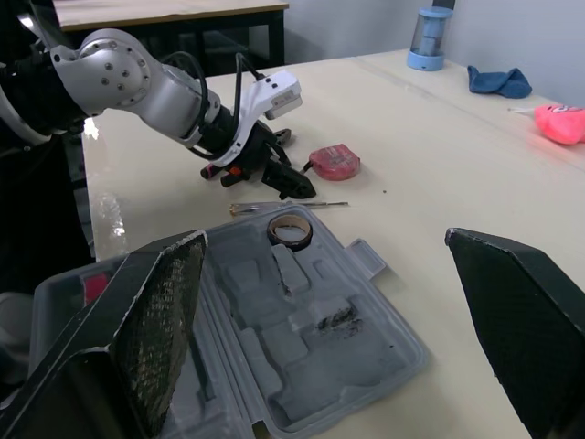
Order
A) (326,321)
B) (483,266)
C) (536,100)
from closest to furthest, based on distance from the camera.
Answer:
(483,266)
(326,321)
(536,100)

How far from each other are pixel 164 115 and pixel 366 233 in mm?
224

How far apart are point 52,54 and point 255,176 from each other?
22.9 centimetres

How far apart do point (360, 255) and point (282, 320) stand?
91mm

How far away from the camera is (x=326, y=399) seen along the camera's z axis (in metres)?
0.23

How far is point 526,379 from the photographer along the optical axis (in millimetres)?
69

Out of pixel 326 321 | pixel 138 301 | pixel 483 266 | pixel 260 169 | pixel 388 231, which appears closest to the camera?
pixel 138 301

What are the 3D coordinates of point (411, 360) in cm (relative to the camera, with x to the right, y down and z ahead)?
(8.3, 9.8, 24.7)

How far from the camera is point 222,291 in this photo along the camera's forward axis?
0.961ft

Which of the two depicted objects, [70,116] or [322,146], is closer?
[70,116]

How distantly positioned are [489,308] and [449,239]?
23 mm

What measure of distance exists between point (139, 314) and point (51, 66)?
307mm

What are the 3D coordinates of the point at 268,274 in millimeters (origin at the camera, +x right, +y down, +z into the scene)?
(-20, 48, 311)

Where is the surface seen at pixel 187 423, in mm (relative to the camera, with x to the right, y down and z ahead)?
(-64, 125, 219)

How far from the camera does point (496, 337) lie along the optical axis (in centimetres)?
7.8

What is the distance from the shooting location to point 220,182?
43.5 centimetres

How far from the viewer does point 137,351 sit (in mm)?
61

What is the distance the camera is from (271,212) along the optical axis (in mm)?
368

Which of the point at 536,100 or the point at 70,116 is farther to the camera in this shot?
the point at 536,100

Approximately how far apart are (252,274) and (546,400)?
10.20 inches

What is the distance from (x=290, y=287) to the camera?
29.6 cm

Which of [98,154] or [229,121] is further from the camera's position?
[98,154]

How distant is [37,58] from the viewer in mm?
283
